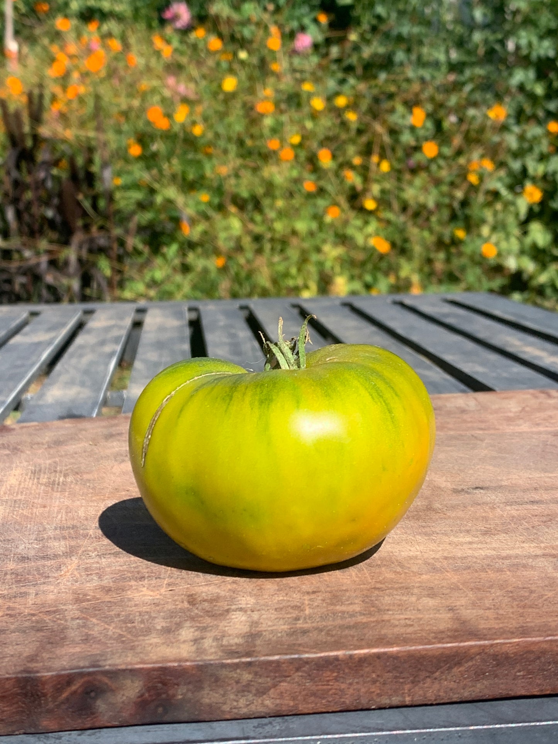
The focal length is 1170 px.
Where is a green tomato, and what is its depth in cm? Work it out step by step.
Location: (284, 455)
Edge pixels: (134, 473), (433, 439)
Size in pixels = √((433 − 134)² + (473 − 439)²) = 301 px
Real size ≈ 9.7 cm
Distance = focal length × real size / size in pixels = 1170 × 9.7 / 301 = 37.7 cm
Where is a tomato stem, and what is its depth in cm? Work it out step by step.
Location: (287, 349)
Edge pixels: (265, 370), (314, 317)
Size in pixels = √((314 − 265)² + (370 − 317)²) = 72 px
Real size ≈ 2.5 cm
Distance = focal length × real size / size in pixels = 1170 × 2.5 / 72 = 40.6 cm
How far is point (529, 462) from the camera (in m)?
0.488
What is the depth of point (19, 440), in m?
0.518
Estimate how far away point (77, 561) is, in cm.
39.7
